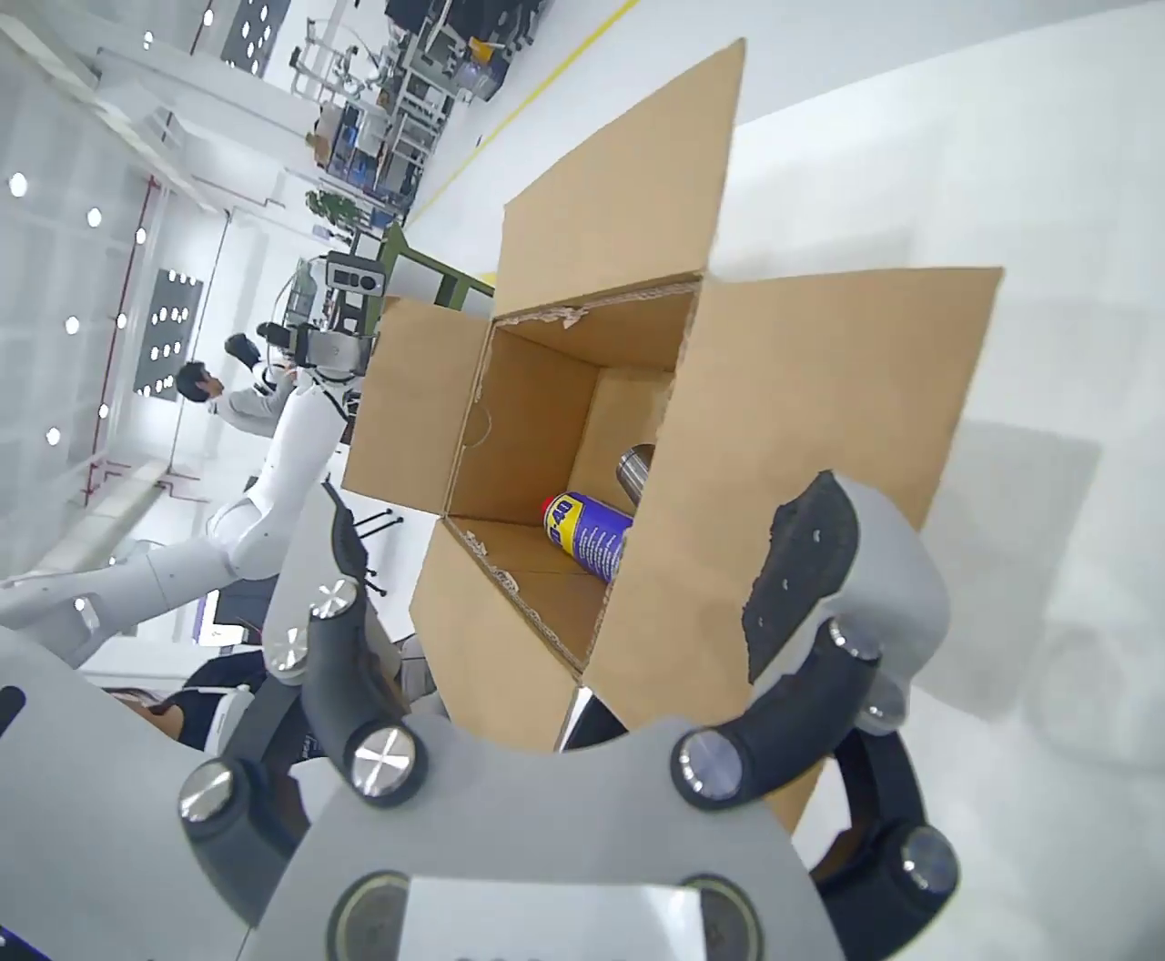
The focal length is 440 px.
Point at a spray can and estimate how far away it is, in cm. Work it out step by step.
Pixel: (588, 529)
Opposite edges: (570, 555), (599, 501)
Apparent size = sqrt((599 - 570)**2 + (555 - 501)**2) = 61 px
Actual size ~ 6.0 cm
Depth = focal length * actual size / apparent size = 440 * 6.0 / 61 = 43.3 cm
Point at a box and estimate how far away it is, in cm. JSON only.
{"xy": [847, 371], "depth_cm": 15.5}
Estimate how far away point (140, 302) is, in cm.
526.9
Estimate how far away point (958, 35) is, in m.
0.848
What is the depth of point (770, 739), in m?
0.061
